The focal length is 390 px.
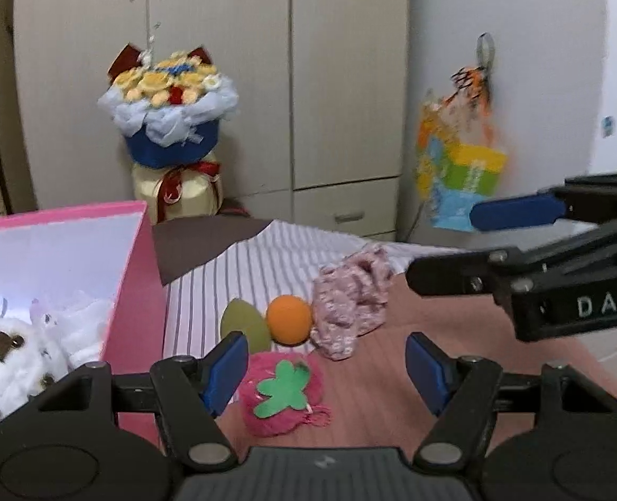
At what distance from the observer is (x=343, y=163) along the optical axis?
110.8 cm

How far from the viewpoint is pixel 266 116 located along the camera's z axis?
38.25 inches

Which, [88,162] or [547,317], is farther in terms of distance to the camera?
[88,162]

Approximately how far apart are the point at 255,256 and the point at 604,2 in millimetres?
665

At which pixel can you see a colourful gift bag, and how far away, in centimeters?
(464,180), 73.2 centimeters

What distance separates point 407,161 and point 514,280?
1.113 m

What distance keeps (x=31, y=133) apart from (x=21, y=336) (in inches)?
33.16

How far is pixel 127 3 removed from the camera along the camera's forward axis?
0.718 metres

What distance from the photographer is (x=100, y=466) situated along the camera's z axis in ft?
0.173

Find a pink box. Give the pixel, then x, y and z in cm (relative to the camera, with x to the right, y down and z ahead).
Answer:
[134, 286], at (-11.5, 2.3, 24.1)

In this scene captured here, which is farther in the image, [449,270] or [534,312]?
[449,270]

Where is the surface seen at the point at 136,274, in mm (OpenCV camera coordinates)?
(-118, 16, 253)

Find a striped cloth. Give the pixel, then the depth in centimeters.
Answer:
[239,265], 42.7 centimeters

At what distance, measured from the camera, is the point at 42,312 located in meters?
0.293

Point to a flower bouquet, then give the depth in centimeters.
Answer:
(171, 132), 64.3 centimeters

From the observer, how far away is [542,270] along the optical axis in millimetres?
113

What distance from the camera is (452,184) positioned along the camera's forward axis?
2.434 ft

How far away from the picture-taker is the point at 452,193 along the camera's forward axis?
75.5cm

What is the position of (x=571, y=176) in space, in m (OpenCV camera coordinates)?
(0.454, -0.129, 0.567)

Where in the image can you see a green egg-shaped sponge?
(245,325)

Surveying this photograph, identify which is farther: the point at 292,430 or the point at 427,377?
the point at 292,430

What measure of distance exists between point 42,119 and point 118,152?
0.738ft

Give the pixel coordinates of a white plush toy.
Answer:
[15,362]
